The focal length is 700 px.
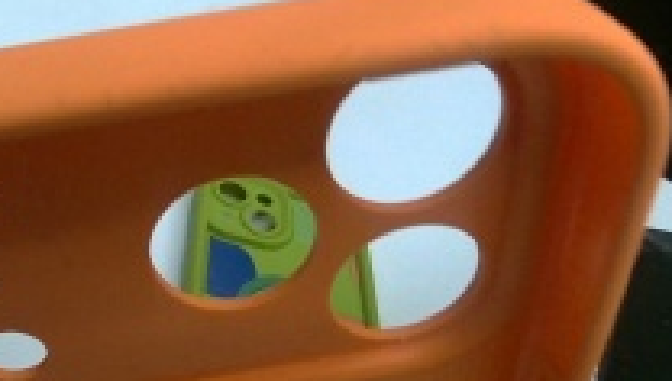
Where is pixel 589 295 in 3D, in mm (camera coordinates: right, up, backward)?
(24, -10, -72)

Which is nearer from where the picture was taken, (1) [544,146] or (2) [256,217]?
(1) [544,146]

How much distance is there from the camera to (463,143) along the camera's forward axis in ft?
1.367

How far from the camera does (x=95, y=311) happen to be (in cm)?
7.7

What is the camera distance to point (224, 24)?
61mm

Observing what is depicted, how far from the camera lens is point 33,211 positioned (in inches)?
2.67

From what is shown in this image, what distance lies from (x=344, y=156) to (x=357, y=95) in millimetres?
62

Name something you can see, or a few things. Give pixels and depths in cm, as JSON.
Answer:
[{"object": "case", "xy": [208, 366], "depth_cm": 8.6}]

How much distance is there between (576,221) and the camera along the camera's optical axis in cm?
7.1

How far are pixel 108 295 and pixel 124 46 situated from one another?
3.1cm

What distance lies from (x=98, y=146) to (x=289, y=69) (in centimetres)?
2.1

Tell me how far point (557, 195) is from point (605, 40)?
0.015 metres

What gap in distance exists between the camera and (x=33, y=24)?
0.340 metres

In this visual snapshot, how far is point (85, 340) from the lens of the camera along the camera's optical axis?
0.259ft

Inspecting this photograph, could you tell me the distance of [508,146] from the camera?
2.75 inches

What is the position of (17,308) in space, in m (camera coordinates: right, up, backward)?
(-0.036, -0.013, -0.074)

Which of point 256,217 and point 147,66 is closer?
point 147,66

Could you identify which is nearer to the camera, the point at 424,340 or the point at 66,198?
the point at 66,198
